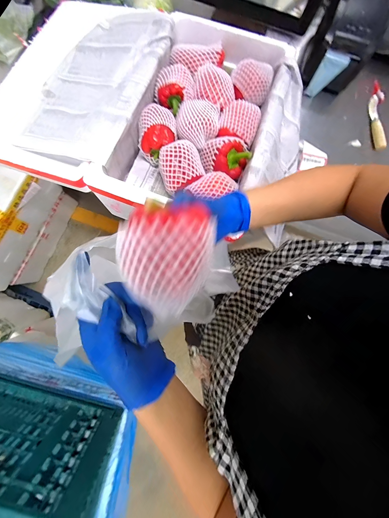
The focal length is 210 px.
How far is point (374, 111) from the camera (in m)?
0.62
